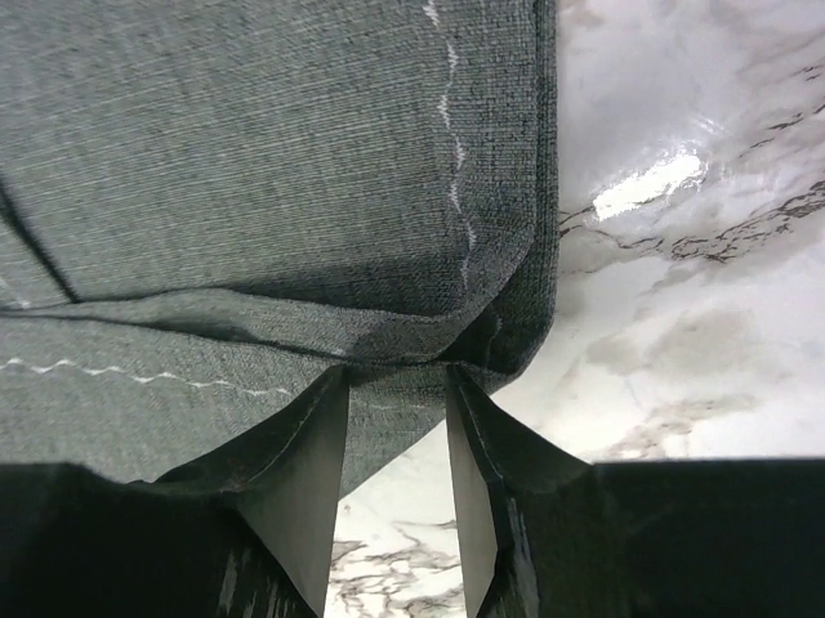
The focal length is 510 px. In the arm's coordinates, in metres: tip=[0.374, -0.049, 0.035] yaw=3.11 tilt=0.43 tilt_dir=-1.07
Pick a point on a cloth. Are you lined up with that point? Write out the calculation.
Cloth: at (262, 193)
Going straight down, the gripper lands at: (399, 369)
Gap right in the image ≈ -0.042 m
Gap up in the image ≈ 0.050 m
Image right, in the arm's axes = (cos(yaw), sin(yaw)) = (cos(3.11), sin(3.11)) = (-1.000, 0.032)
Image up, in the arm's axes = (-sin(yaw), cos(yaw)) = (-0.032, -1.000)
Move = gap right · image right + gap up · image up = -0.042 · (-1.000, 0.032) + 0.050 · (-0.032, -1.000) = (0.040, -0.051) m
New position = tip + move = (0.374, -0.049) + (0.040, -0.051) = (0.414, -0.100) m
Distance to move = √(0.040² + (-0.051)²) = 0.065 m
Lined up (within 0.02 m)? 0.065 ≥ 0.02, so no
